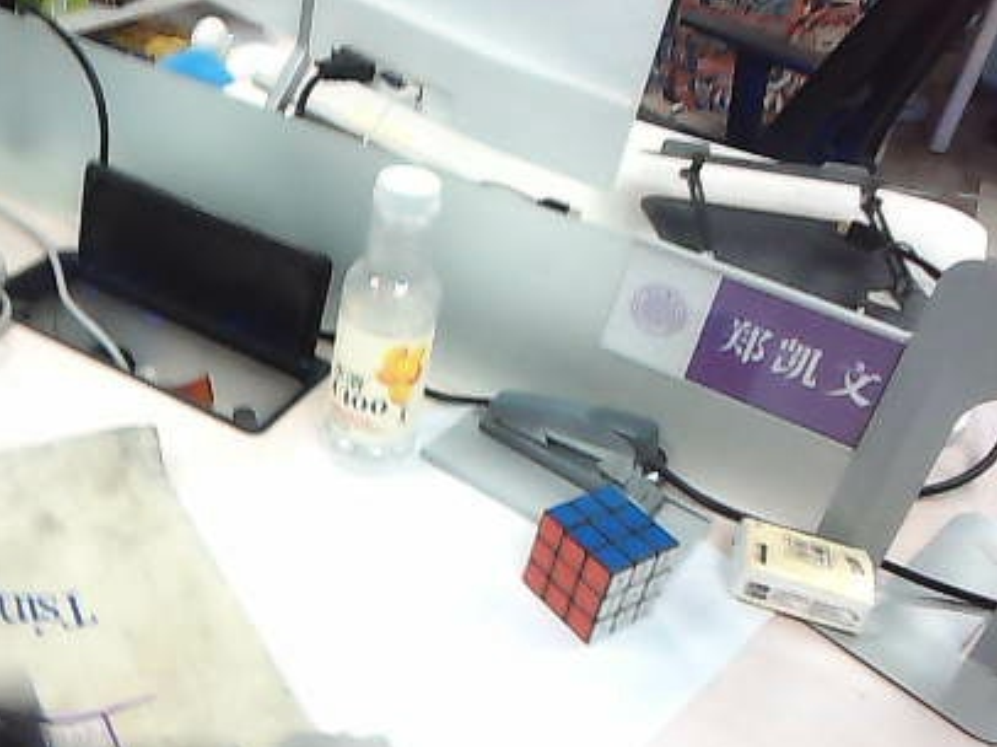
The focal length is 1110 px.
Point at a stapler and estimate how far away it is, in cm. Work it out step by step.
Pixel: (593, 445)
Opposite edges: (481, 423), (660, 463)
Size in the image = sqrt((660 - 481)**2 + (463 - 423)**2) = 183 px
True size ~ 12.7 cm
Distance = focal length * true size / size in the image = 1110 * 12.7 / 183 = 77.0 cm
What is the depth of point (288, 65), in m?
1.00
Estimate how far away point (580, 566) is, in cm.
64.3
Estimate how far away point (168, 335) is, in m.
0.87
